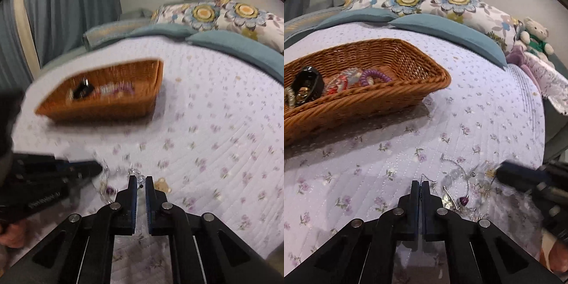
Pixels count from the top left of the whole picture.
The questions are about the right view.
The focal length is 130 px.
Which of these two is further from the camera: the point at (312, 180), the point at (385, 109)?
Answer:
The point at (385, 109) is the more distant one.
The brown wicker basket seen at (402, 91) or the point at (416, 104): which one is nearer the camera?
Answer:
Pretty sure it's the brown wicker basket seen at (402, 91).
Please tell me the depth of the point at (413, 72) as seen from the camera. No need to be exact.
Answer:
Around 19 centimetres.
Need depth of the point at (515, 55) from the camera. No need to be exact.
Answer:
Around 53 centimetres.
